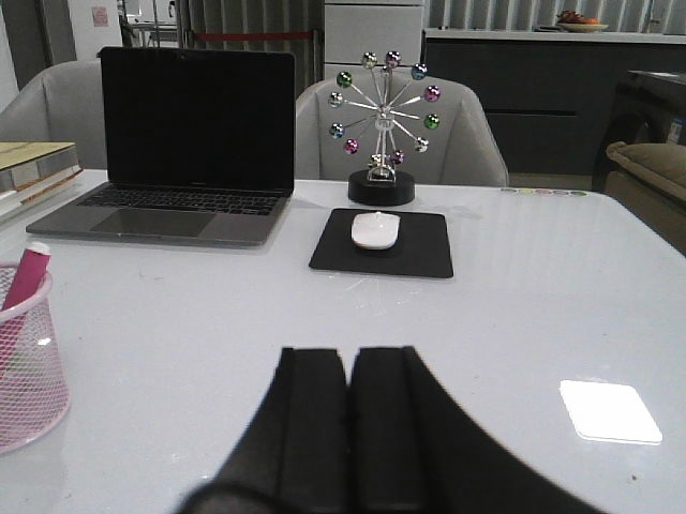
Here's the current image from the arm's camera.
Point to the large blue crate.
I can't tell, because I don't see any large blue crate.
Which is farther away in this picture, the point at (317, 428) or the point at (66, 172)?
The point at (66, 172) lies farther out.
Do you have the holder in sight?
yep
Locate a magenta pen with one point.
(23, 284)
